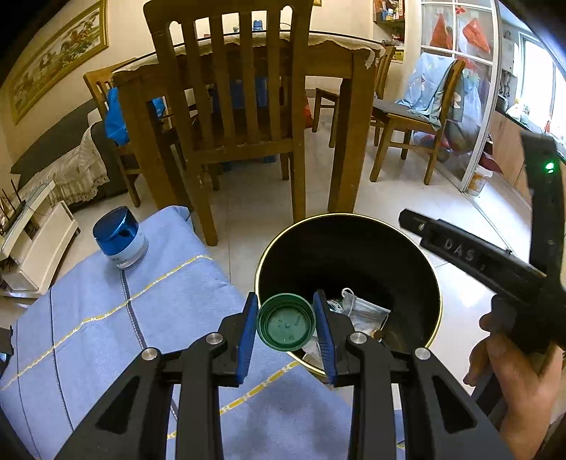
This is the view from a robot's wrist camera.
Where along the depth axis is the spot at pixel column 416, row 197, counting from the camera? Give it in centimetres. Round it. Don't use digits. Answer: One hundred eleven centimetres.
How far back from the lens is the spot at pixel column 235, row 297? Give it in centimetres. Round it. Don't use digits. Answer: Twenty-one centimetres.
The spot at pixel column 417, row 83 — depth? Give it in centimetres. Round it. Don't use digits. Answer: Ninety-six centimetres.
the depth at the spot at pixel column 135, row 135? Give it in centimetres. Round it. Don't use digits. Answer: Fifty-one centimetres.
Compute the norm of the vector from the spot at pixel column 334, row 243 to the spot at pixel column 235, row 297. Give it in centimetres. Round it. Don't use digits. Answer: Twenty-one centimetres.
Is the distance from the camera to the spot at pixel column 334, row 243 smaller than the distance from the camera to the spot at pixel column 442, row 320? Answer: Yes.
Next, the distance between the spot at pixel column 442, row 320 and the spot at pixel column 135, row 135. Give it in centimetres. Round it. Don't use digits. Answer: One hundred twenty-six centimetres.
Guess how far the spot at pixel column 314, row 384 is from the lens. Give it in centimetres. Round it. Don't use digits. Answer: Fifteen centimetres.
